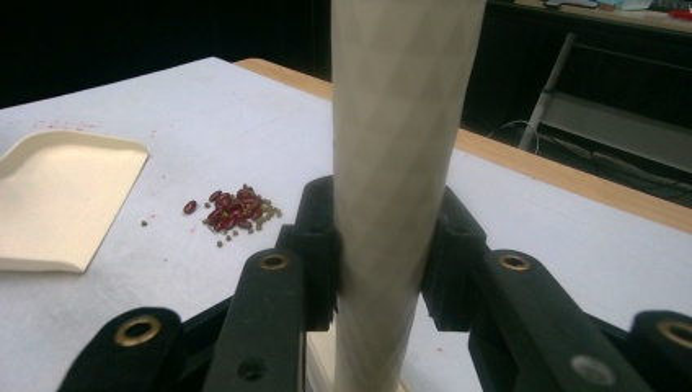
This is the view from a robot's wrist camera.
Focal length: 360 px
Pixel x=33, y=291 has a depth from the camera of 254mm.
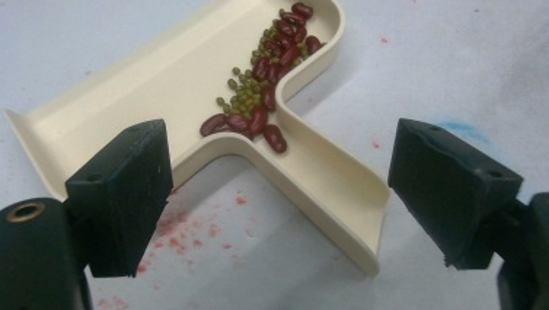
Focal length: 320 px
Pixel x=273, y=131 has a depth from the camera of 156mm.
